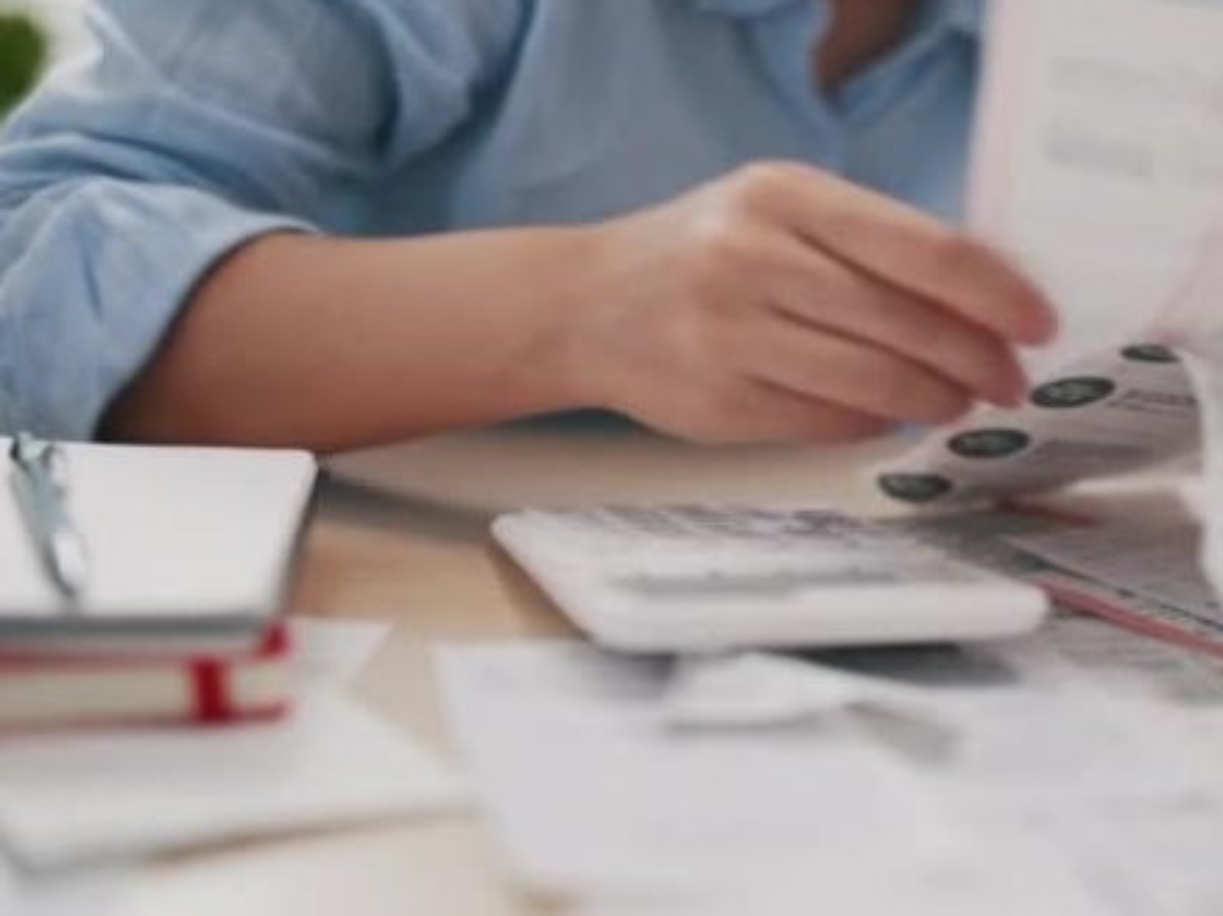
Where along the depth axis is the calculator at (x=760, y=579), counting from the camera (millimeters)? roughly 703 millimeters
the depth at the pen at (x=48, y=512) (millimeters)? roughly 685 millimeters
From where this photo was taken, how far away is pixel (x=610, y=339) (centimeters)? roughly 78.7 centimeters
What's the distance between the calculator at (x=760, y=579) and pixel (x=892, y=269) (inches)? roughly 3.5 inches
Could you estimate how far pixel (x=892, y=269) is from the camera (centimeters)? roughly 71.6 centimeters
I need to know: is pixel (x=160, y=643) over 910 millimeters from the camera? no
